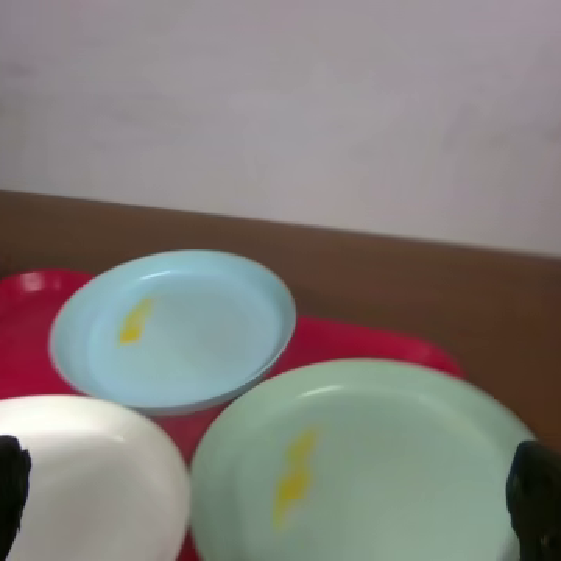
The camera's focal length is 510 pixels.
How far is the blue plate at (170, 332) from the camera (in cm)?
39.3
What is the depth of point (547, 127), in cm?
52.1
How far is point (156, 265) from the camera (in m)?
0.465
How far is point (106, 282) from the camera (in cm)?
44.2
